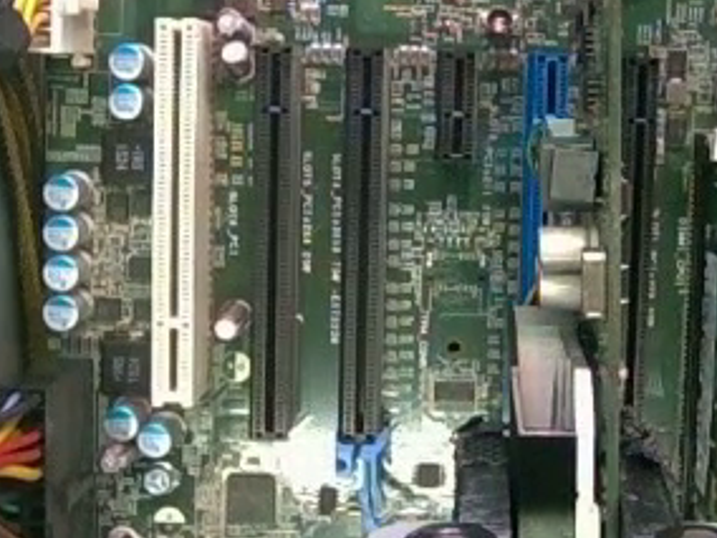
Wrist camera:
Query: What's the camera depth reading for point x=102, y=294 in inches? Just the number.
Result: 9.6
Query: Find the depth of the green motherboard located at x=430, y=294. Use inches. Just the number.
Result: 9.3
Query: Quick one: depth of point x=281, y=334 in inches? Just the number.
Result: 9.4
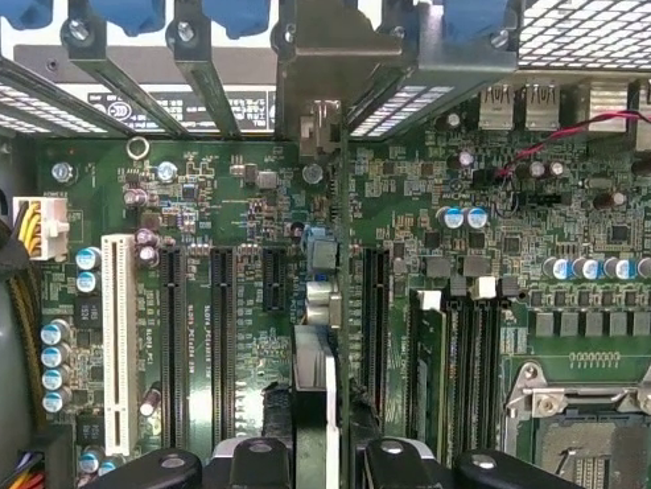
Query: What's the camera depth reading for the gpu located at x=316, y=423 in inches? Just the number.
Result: 4.9
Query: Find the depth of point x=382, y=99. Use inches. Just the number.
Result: 5.2
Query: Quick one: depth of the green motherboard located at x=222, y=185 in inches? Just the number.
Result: 8.2
